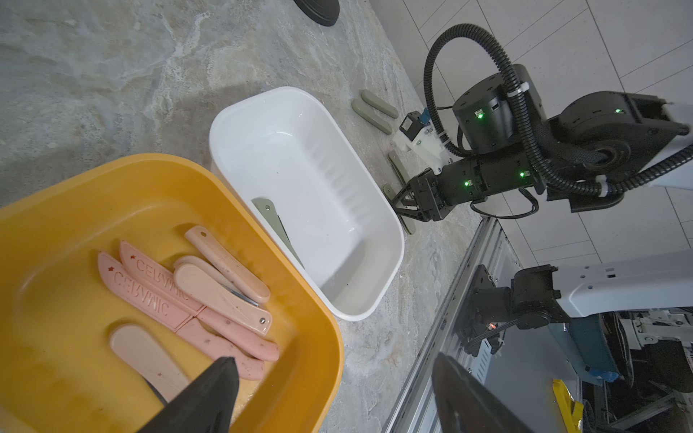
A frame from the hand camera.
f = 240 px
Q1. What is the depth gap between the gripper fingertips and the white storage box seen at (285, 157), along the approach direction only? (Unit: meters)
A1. 0.259 m ahead.

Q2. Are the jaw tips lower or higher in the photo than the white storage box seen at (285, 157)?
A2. The jaw tips are lower in the photo.

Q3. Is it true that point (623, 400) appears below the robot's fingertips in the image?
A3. Yes.

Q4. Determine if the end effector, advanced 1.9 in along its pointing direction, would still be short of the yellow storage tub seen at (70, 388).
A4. No.

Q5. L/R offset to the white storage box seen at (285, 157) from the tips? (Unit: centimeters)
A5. It's 7.1 cm left.

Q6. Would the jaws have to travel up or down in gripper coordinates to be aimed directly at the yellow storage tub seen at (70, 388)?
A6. You'd move down.

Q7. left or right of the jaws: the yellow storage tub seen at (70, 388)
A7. Left, as far as I can tell.

